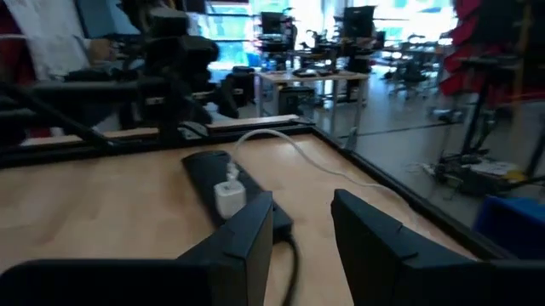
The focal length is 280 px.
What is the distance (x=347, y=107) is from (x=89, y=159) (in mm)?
4071

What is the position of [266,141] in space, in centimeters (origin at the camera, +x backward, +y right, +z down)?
(-73.0, -2.4, -3.5)

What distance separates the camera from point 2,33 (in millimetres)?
1686

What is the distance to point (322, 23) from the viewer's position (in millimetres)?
4534

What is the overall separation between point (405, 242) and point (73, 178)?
24.77 inches

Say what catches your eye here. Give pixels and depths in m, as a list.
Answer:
- black power strip (204, 166): 0.523 m

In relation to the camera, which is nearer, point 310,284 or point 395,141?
point 310,284

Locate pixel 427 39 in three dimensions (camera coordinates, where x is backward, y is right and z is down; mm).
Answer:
(-4692, 2587, -1968)

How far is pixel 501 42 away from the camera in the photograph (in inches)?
121.67

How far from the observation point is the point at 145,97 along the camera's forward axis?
15.75 inches

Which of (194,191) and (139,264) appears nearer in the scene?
(139,264)

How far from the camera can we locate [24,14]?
1.833 m

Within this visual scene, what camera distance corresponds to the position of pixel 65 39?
87.27 inches

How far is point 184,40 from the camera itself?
0.428m

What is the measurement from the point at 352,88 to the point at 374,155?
1.659 meters

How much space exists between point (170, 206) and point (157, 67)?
0.229 meters

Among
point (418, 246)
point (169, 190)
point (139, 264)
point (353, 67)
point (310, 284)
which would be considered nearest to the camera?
point (139, 264)

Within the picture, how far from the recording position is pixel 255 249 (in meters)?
0.065
